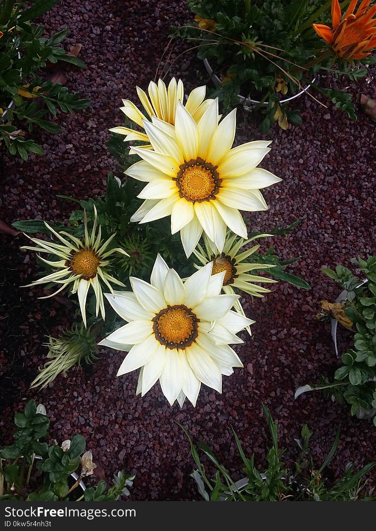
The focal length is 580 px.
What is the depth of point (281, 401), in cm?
47.1
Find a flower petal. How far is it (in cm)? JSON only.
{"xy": [186, 133], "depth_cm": 29.0}
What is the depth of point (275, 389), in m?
0.473
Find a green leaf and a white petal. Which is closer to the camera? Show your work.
Green leaf: at (288, 277), depth ≈ 37.7 cm
White petal: at (207, 128), depth ≈ 29.6 cm
Compare the depths: 29.6 < 37.7
Closer: white petal
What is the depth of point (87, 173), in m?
0.487
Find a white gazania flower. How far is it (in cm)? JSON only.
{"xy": [200, 177], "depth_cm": 30.5}
